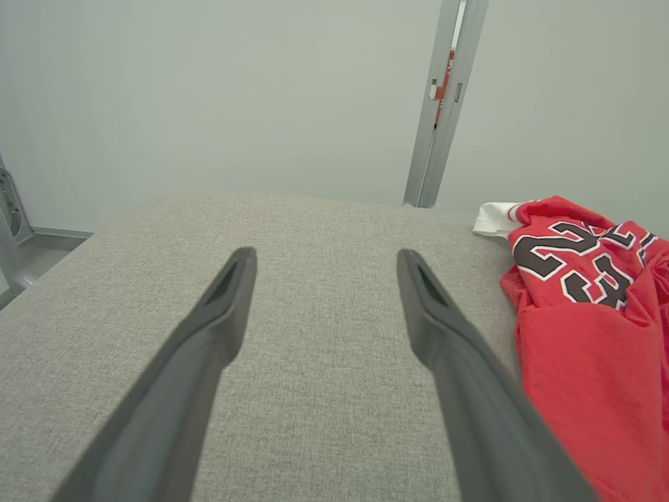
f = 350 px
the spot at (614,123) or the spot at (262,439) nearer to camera It looks like the spot at (262,439) is nearer.
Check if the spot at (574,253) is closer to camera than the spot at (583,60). yes
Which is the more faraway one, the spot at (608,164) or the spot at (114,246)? The farther one is the spot at (608,164).
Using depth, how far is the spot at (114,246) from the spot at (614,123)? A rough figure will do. ~88 cm
